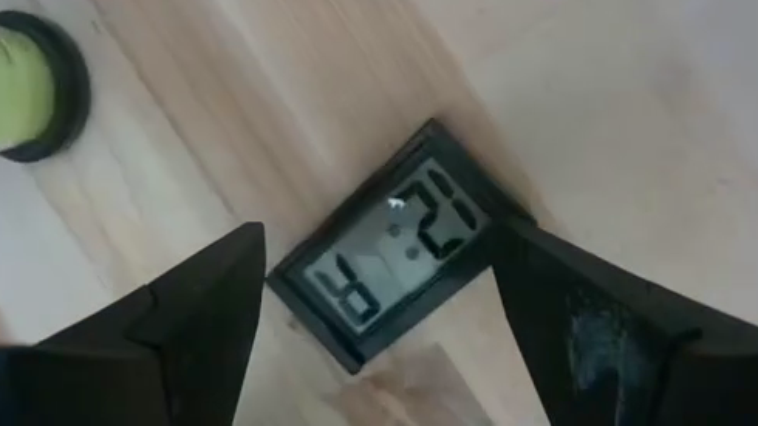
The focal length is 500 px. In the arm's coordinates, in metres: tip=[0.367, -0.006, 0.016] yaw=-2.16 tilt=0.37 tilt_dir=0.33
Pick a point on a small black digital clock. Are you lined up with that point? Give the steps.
Small black digital clock: at (395, 253)
Where the gripper would land: (401, 217)
Error right in the image ≈ -0.002 m
Error up in the image ≈ -0.010 m
Image right, in the arm's axes = (cos(yaw), sin(yaw)) = (cos(-2.16), sin(-2.16)) = (-0.556, -0.831)
Image up, in the arm's axes = (-sin(yaw), cos(yaw)) = (0.831, -0.556)
Move = error right × image right + error up × image up = -0.002 × (-0.556, -0.831) + (-0.010) × (0.831, -0.556) = (-0.007, 0.007) m
Goal = tip + move = (0.367, -0.006) + (-0.007, 0.007) = (0.360, 0.001) m
Length of the move = √((-0.007)² + 0.007²) = 0.010 m
Lined up (within 0.02 m)? 0.010 < 0.02, so yes
